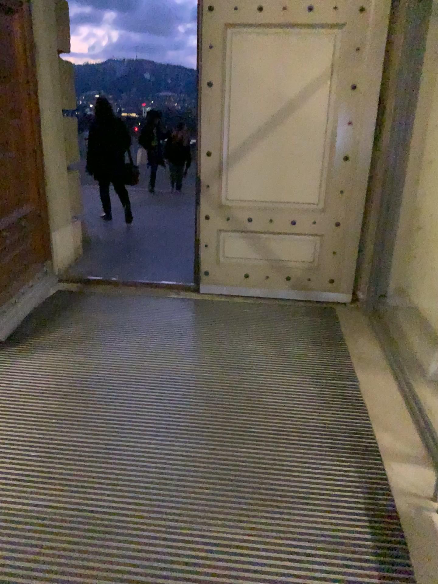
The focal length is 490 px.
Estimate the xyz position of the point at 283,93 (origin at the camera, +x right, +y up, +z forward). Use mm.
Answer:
(509, 1510, 3822)

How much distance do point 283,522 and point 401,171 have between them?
289 centimetres

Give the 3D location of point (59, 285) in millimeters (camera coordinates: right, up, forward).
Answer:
(-1457, 4, 4461)

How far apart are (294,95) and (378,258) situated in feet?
4.82

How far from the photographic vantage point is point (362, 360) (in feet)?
11.0

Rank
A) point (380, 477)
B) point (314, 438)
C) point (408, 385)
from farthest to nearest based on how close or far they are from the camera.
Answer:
point (408, 385) → point (314, 438) → point (380, 477)

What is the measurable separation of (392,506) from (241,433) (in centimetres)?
79

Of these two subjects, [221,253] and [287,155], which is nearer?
[287,155]

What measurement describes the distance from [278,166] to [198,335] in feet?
5.07

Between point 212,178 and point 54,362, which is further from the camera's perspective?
point 212,178

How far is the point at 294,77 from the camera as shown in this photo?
3.77m

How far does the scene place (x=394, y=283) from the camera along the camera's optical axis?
414 cm

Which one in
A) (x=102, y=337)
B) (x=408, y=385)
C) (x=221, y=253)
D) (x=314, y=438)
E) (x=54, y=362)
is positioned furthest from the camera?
(x=221, y=253)

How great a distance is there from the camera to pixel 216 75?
12.7 ft

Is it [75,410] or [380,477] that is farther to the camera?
[75,410]

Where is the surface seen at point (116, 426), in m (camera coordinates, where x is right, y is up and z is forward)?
(-0.54, -0.74, 2.56)

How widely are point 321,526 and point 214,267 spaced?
2.71 m

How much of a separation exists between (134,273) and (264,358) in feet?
6.15

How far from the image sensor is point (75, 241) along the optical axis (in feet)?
16.3

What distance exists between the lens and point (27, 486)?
2.13m

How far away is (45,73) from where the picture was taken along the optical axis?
165 inches

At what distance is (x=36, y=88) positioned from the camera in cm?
396

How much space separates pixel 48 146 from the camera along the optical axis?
13.9ft
